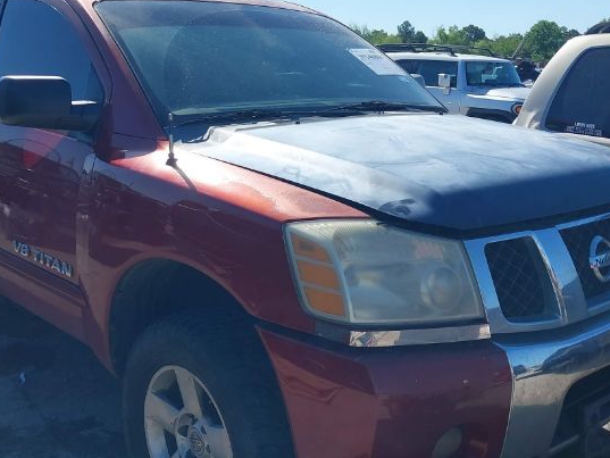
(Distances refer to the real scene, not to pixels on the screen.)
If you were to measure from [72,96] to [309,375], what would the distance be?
1.55 metres

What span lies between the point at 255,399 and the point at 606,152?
1583 mm

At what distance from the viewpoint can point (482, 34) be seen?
218 feet

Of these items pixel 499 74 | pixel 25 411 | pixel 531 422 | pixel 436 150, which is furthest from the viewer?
pixel 499 74

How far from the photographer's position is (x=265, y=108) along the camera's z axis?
9.73 feet

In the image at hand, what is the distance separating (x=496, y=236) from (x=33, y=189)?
6.11 feet

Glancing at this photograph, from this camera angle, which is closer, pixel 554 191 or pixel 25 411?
pixel 554 191

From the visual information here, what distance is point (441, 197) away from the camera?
211 cm

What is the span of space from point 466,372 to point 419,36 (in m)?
49.6

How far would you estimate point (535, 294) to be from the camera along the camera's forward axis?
2.23 meters

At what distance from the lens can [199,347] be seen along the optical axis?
2249mm

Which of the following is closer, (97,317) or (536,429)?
(536,429)

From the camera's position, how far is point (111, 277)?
8.71 feet

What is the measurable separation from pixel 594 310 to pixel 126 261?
1.47 m

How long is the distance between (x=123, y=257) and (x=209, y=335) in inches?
19.6

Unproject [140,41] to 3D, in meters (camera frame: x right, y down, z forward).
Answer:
(-0.64, -0.73, 2.94)

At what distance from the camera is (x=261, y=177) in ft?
7.46

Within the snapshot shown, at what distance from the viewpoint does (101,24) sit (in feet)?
9.68

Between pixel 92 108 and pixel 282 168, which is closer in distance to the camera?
pixel 282 168

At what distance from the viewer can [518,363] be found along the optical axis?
2.08m

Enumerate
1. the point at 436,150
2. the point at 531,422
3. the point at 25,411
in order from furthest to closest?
the point at 25,411
the point at 436,150
the point at 531,422

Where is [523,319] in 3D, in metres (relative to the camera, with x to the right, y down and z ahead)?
(0.59, 0.25, 2.17)

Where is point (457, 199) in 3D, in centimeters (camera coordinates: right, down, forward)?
(41, -8, 213)
